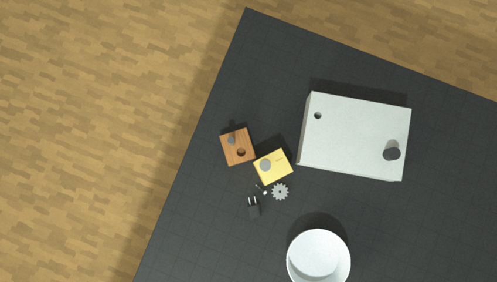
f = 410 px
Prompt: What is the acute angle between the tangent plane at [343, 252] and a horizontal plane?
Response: 81 deg.

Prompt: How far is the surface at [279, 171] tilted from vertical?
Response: 90 deg.

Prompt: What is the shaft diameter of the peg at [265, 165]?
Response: 2.4 cm.

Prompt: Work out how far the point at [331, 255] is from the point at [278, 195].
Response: 17.5 cm.

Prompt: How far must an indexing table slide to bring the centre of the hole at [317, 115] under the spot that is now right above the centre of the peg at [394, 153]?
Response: 16.7 cm.

